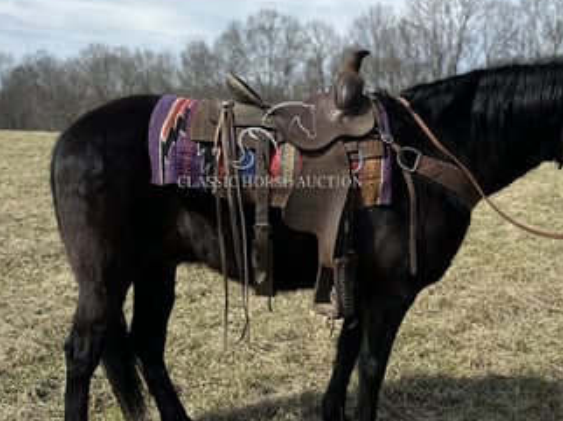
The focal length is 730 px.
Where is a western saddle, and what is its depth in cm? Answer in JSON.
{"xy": [313, 179], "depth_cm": 278.7}
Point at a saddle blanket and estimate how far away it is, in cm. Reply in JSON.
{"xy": [278, 166], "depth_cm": 278.4}
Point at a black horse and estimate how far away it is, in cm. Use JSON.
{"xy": [387, 282], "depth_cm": 290.6}
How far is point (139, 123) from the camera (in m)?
2.836
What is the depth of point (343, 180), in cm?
278.8
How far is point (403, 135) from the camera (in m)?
2.952
